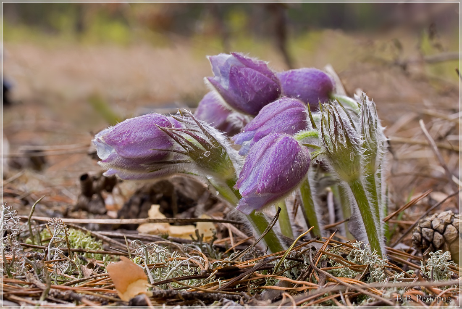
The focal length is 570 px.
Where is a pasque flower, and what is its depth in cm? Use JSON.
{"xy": [165, 148], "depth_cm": 31.7}
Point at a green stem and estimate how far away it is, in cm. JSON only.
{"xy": [373, 187], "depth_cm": 33.9}
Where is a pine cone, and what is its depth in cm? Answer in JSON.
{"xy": [438, 233], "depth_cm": 36.1}
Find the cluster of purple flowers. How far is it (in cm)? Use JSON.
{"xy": [250, 136], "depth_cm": 32.7}
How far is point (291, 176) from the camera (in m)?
0.300
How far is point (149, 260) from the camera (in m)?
0.335
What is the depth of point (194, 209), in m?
0.461
